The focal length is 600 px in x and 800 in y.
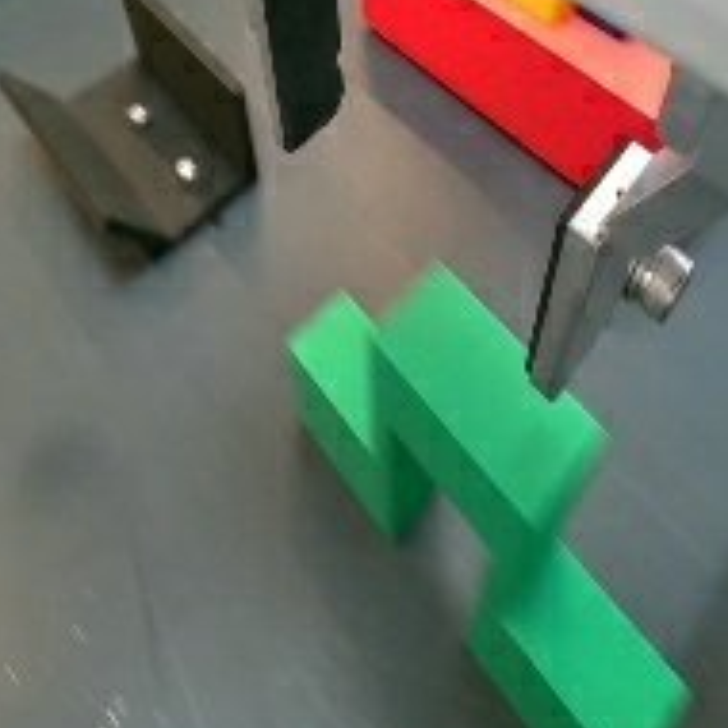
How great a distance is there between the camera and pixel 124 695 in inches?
8.96

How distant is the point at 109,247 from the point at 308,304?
0.114m

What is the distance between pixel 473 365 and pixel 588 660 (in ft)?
0.266

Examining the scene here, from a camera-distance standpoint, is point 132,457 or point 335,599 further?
point 132,457

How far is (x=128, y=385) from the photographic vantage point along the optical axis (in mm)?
286

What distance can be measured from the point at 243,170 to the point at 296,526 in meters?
0.159

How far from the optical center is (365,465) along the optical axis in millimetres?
227

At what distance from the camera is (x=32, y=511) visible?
0.261 metres

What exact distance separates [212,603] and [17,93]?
0.237m

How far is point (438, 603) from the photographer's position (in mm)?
237

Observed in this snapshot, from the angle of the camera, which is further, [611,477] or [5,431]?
[5,431]

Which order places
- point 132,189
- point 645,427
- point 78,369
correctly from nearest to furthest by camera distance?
1. point 645,427
2. point 78,369
3. point 132,189

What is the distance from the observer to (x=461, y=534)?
0.816 ft

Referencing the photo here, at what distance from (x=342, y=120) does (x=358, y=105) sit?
14mm

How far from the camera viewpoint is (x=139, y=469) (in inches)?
10.52

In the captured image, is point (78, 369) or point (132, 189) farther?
point (132, 189)

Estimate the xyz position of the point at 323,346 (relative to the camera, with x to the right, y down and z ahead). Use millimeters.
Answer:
(-16, -5, 237)

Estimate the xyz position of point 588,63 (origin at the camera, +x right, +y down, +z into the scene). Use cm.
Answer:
(11.4, -11.5, 29.5)

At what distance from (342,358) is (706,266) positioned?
20.4 cm

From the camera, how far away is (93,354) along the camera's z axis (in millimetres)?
295

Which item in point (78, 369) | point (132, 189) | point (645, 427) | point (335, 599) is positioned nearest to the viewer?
point (335, 599)

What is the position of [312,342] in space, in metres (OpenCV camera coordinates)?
(-0.020, -0.006, 0.238)

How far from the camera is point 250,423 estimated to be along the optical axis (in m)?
0.275
